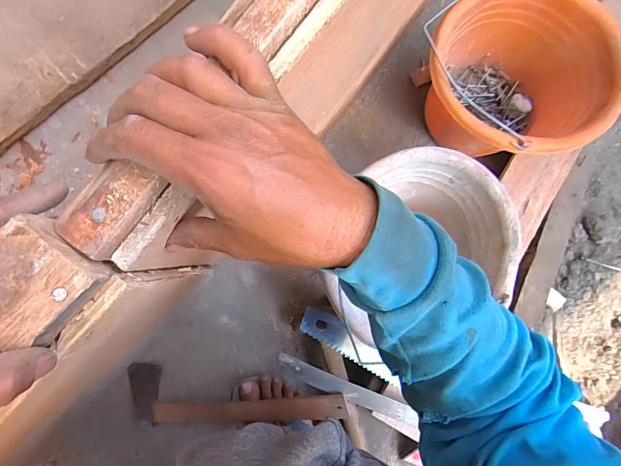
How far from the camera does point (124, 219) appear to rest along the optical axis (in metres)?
0.193

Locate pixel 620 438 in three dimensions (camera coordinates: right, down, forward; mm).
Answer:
(522, 349, 662)

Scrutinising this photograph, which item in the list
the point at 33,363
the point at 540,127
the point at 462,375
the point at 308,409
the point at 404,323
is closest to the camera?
the point at 33,363

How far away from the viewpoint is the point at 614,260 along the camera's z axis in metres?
0.694

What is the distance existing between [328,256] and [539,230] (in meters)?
0.585

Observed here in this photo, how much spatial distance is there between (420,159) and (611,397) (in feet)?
1.751

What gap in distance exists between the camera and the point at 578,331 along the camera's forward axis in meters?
0.675

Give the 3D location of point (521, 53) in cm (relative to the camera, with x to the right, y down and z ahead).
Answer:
(32.7, -28.0, 63.9)

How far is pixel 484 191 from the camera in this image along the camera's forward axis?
1.708 ft

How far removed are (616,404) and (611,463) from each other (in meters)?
0.549

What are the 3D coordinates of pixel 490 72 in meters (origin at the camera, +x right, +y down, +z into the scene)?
(0.301, -0.269, 0.683)

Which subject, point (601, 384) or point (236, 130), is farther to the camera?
point (601, 384)

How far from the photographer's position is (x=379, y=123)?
0.671 metres

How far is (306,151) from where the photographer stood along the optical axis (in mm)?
203

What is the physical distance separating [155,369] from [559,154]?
2.414ft

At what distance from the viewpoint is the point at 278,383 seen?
0.582 m

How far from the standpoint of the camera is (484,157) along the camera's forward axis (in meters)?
0.671

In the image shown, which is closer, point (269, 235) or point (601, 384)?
point (269, 235)

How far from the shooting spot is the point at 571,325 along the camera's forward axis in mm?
677

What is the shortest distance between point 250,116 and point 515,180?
1.871 ft

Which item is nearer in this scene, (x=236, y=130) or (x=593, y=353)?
(x=236, y=130)

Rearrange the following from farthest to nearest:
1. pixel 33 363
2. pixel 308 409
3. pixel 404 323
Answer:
pixel 308 409, pixel 404 323, pixel 33 363

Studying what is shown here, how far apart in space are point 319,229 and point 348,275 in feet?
0.094
